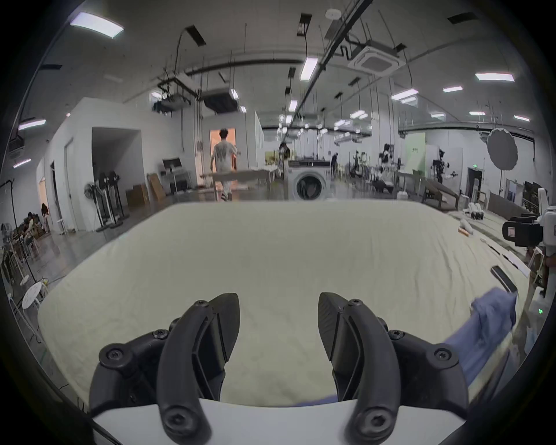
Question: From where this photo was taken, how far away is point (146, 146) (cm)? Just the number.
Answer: 378.8

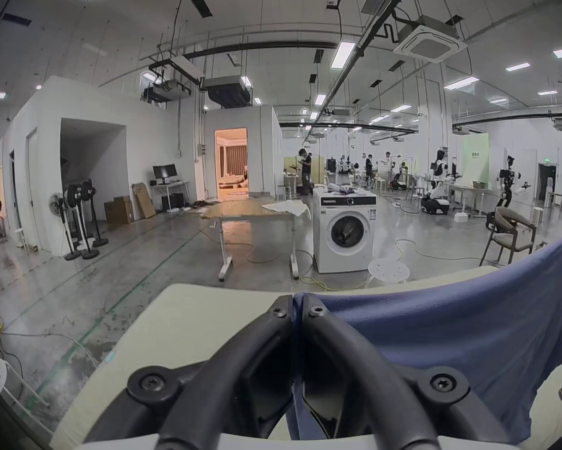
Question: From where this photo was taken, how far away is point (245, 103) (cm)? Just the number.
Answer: 593.4

